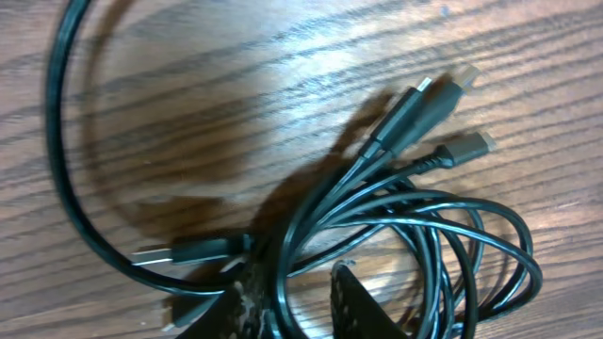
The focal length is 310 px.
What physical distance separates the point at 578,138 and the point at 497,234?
0.208ft

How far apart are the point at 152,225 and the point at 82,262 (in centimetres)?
3.0

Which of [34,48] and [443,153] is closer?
[34,48]

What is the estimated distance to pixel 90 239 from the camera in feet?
0.380

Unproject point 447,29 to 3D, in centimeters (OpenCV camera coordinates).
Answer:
(6.1, -5.9, 12.8)

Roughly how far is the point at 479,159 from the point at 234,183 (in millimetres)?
114

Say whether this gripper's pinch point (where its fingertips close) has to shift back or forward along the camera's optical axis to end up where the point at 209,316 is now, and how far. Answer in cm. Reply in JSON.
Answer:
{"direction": "back", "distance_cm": 3.4}

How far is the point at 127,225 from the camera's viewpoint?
120 millimetres

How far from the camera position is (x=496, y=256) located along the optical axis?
16.0cm

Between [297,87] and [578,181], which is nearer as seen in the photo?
[297,87]

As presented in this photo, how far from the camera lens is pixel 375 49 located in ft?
0.405

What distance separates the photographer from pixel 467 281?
0.144 m

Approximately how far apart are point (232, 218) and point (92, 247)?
2.10 inches

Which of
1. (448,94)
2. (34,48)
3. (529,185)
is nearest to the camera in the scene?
(34,48)

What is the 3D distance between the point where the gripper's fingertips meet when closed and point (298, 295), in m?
0.052

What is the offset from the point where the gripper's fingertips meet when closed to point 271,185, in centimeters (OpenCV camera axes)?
(-1.2, -2.7, 3.2)

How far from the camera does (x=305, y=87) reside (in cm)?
12.1

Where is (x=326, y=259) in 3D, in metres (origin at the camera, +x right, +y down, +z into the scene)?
(0.011, 0.040, 0.136)

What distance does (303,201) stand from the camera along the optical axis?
12.0 cm

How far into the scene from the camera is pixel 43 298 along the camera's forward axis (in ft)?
0.391

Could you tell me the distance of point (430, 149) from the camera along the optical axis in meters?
0.138

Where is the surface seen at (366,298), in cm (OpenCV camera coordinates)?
(1.5, 2.9, 6.9)

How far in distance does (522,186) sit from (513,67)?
2.34 inches

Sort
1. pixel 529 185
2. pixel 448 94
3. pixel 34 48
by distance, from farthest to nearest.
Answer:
1. pixel 529 185
2. pixel 448 94
3. pixel 34 48

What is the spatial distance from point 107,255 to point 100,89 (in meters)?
0.063

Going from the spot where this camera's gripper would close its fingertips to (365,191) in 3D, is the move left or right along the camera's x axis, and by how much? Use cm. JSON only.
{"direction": "right", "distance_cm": 2.6}
